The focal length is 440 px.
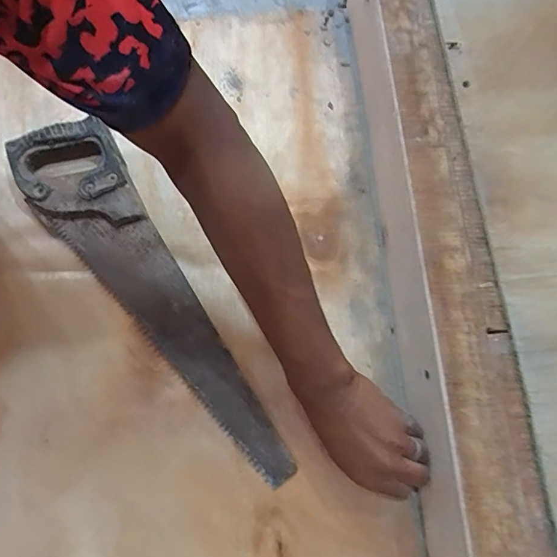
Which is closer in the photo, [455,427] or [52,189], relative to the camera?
[455,427]

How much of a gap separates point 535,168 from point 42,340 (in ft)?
1.69

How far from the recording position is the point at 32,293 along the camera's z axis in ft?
1.55

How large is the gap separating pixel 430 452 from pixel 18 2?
0.43m

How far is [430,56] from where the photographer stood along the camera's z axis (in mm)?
452

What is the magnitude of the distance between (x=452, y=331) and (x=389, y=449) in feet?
0.37

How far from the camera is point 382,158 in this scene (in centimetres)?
49.1

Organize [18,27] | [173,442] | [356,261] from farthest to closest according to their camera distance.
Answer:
1. [356,261]
2. [173,442]
3. [18,27]

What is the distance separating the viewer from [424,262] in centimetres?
39.1

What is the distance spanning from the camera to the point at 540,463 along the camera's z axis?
34.9cm

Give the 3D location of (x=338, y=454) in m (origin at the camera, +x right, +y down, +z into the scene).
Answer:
(0.051, 0.150, 0.388)

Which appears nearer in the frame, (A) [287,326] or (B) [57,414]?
(A) [287,326]

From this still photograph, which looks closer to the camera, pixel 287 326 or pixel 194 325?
pixel 287 326

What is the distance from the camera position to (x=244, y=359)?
0.46 m

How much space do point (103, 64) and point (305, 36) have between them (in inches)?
15.22

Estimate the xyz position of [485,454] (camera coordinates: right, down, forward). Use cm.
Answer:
(16.0, 13.5, 35.3)

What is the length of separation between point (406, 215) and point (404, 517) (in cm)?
28.0

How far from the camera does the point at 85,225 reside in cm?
47.6

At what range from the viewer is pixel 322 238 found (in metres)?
0.50

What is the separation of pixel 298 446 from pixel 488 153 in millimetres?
332

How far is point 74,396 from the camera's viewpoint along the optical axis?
0.45 metres

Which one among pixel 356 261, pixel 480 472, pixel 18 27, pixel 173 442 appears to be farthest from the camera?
pixel 356 261

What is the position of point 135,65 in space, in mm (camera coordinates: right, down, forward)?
(-87, -129, 262)
